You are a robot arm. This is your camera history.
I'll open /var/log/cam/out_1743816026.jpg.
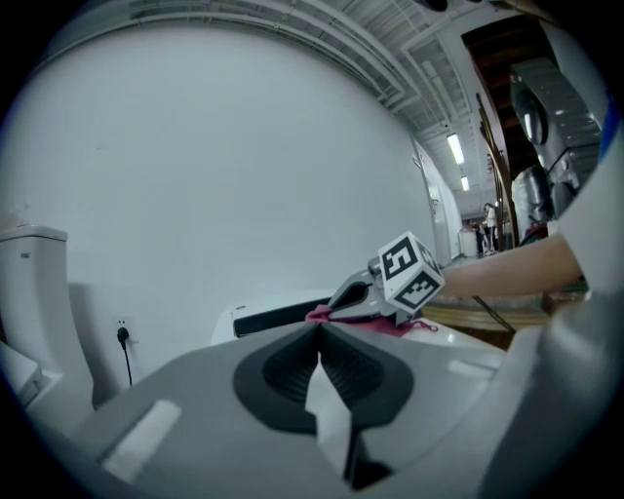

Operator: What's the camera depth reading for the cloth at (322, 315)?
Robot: Looks like 253 mm.
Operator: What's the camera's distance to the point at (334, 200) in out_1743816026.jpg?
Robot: I'd say 691 mm.
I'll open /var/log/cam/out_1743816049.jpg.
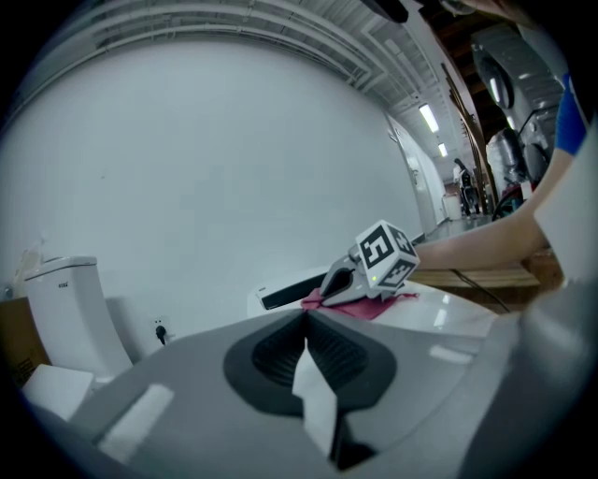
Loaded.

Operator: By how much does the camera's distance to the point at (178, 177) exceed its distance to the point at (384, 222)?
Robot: Around 225 mm deeper.
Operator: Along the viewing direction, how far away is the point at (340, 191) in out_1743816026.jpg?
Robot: I'd say 721 mm.
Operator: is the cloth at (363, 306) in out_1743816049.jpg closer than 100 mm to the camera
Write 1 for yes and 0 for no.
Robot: 0
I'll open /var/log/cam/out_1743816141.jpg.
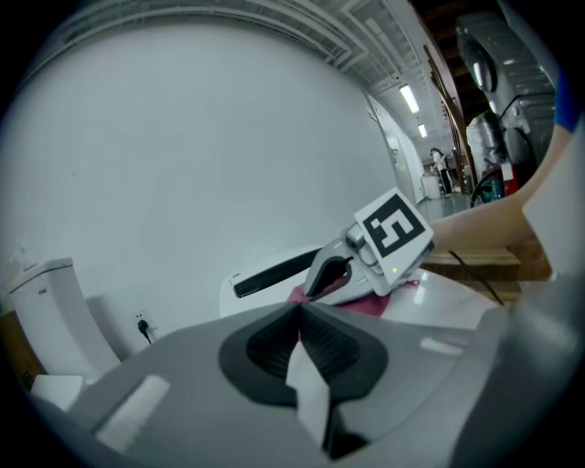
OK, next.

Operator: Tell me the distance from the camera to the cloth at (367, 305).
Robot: It's 164 mm away.
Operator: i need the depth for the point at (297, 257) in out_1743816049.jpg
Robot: It's about 626 mm away.
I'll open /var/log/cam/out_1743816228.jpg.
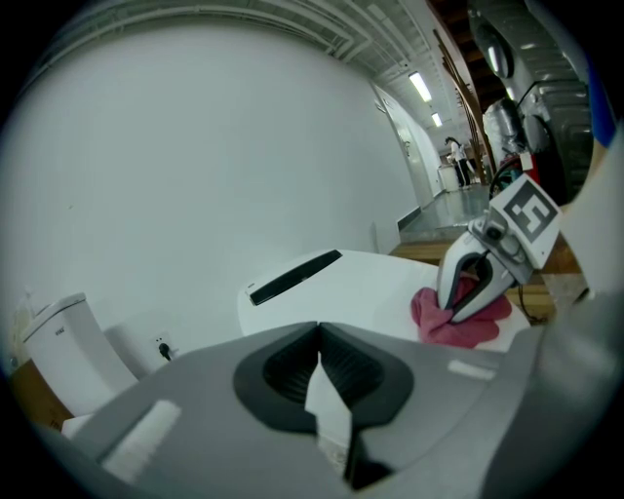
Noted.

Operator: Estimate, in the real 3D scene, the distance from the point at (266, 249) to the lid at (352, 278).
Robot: approx 377 mm
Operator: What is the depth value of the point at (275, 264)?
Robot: Depth: 589 mm.
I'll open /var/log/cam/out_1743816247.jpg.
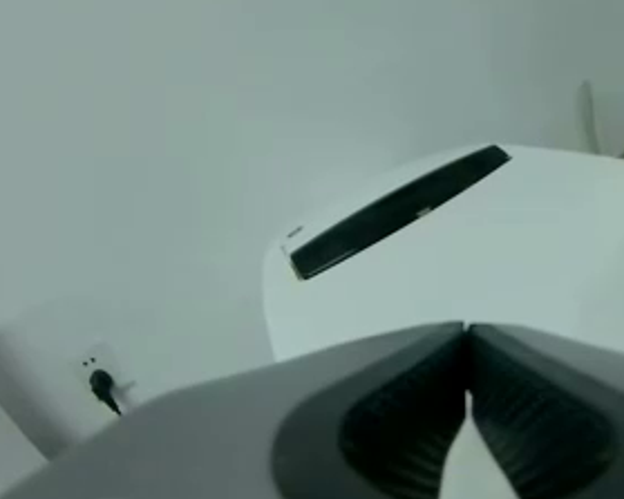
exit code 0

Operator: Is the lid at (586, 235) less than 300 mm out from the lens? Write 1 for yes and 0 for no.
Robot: 1
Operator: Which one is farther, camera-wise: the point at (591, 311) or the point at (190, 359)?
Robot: The point at (190, 359), by depth.
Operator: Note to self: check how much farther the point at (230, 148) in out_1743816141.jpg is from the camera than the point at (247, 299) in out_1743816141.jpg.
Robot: Estimated 237 mm.
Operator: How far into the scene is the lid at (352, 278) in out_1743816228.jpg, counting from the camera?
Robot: Somewhere near 331 mm.
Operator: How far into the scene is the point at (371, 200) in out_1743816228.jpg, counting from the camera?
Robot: Somewhere near 1017 mm.
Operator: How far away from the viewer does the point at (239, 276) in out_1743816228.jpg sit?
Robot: It's about 507 mm away.
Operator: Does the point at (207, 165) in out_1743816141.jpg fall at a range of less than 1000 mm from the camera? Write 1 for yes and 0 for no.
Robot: 1
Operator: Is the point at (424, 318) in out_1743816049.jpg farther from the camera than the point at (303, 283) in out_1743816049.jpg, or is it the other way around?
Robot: Looks like the point at (303, 283) in out_1743816049.jpg.
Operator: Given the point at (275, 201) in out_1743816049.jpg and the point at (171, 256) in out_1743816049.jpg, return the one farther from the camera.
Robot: the point at (275, 201) in out_1743816049.jpg
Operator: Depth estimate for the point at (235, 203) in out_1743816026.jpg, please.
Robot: About 447 mm.
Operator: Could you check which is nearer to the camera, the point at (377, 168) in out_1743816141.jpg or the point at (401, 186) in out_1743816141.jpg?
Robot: The point at (377, 168) in out_1743816141.jpg is closer.
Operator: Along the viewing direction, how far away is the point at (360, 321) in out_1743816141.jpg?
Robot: Around 70 mm.
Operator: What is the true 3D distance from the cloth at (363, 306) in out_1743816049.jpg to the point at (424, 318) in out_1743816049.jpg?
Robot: approx 121 mm
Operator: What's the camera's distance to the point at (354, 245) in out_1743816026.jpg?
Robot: Estimated at 733 mm.
